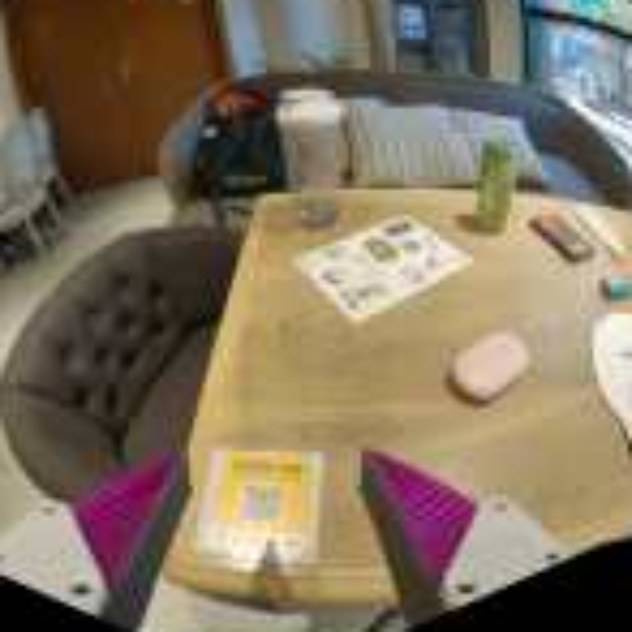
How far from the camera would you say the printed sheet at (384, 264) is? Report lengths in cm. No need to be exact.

around 51 cm

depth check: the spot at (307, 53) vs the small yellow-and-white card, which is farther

the spot at (307, 53)

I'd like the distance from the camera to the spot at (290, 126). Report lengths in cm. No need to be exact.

around 47 cm

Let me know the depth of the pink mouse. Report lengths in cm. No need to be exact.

around 35 cm

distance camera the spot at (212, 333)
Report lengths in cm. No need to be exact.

around 80 cm

